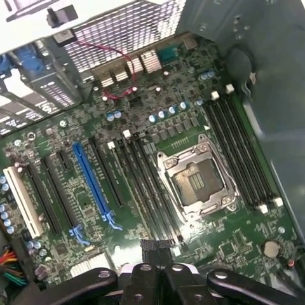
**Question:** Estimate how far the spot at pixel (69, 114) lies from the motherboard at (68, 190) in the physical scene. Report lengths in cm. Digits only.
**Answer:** 9.4

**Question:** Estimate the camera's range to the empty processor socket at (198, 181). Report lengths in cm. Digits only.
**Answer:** 31.2

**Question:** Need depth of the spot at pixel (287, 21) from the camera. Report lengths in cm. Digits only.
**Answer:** 20.0

